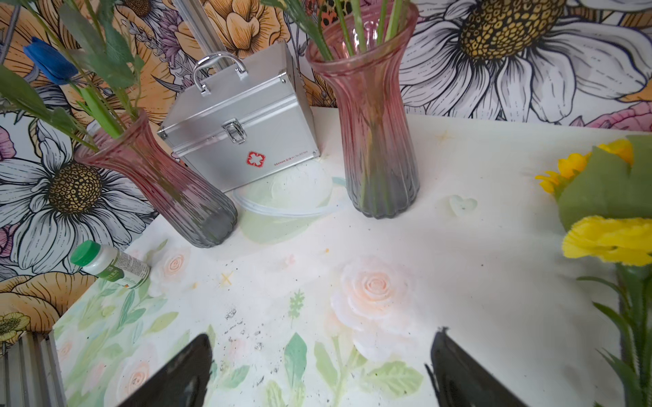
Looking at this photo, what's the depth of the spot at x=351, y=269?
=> 0.314 m
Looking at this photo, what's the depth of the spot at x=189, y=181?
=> 0.366 m
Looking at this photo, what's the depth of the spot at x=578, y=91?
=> 0.303 m
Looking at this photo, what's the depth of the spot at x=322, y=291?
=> 0.312 m
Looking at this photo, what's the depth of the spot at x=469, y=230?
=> 0.291 m
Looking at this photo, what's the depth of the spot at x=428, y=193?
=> 0.339 m
